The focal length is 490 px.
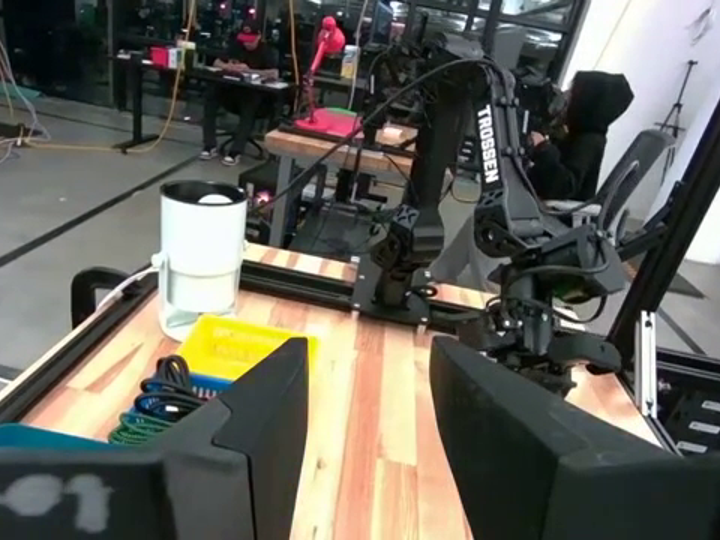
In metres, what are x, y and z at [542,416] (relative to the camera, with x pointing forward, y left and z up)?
(0.071, -0.026, -0.021)

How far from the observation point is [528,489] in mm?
68

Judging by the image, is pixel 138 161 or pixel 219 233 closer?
pixel 219 233

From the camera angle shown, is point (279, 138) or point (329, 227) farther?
point (329, 227)

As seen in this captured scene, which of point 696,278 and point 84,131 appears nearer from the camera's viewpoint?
point 696,278

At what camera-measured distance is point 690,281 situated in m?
4.084

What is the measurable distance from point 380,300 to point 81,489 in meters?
0.764

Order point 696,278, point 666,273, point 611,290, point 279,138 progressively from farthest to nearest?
point 696,278 > point 279,138 > point 666,273 > point 611,290

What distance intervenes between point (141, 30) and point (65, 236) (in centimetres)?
277.2

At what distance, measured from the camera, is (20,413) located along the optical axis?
0.464 m

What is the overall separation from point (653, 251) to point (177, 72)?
4416mm

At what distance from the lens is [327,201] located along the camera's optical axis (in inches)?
131.89

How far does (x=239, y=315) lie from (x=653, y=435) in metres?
0.593

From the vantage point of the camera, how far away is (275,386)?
7.8cm

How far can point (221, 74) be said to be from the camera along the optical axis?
410.4cm

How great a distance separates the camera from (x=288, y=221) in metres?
2.691

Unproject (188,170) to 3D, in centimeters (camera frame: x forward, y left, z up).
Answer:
(428.6, 155.0, 89.7)

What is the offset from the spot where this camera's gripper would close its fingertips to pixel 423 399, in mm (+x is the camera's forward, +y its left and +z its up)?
(521, -78, -147)

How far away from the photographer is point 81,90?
16.715 feet

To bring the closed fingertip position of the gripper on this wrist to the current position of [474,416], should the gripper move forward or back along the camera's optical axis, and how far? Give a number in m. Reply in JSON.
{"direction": "back", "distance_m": 0.027}

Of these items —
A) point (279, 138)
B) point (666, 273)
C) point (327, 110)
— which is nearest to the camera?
point (666, 273)

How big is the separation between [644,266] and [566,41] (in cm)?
450.8

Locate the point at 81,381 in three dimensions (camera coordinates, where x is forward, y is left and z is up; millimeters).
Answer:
(529, 316, -127)

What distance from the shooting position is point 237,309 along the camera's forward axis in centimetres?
73.5

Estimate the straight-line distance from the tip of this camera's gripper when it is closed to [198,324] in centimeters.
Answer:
50.7

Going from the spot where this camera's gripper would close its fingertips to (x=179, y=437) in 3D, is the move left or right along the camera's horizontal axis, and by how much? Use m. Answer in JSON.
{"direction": "left", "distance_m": 0.027}

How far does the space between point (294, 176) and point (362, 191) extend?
100.4 cm
